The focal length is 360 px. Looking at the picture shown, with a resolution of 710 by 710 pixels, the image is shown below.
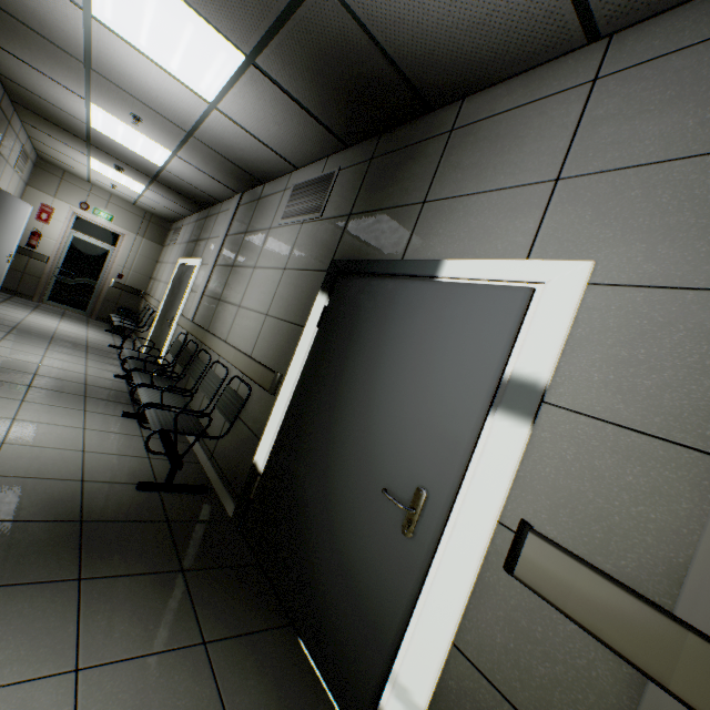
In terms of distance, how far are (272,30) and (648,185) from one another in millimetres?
2390

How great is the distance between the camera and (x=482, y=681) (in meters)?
1.24

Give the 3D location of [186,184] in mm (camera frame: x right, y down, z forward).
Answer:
(-2885, -2923, 6094)

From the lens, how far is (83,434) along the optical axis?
3.23 metres

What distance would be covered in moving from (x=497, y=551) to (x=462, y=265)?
1.29 meters

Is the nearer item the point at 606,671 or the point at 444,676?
the point at 606,671

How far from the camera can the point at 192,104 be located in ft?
11.5

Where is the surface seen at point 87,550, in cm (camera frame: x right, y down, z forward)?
(-148, 108, 196)

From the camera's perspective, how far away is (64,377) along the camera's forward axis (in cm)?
446

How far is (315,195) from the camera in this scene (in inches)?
135

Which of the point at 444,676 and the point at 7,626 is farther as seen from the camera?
the point at 7,626

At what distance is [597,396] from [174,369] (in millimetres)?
5485

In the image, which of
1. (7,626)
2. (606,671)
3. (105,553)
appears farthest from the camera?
(105,553)

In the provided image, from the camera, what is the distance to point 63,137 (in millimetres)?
6082

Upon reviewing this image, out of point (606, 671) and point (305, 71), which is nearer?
point (606, 671)

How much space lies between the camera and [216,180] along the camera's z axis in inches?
211

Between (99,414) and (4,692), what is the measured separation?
9.86ft

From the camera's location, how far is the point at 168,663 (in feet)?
5.03

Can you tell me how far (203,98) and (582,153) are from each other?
133 inches

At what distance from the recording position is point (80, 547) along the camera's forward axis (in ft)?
6.45

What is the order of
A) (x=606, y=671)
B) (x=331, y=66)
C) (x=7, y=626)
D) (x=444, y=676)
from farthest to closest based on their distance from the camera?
1. (x=331, y=66)
2. (x=7, y=626)
3. (x=444, y=676)
4. (x=606, y=671)

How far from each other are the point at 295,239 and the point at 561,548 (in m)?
3.22

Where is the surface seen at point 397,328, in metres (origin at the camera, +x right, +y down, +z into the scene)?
(0.24, -0.15, 2.03)
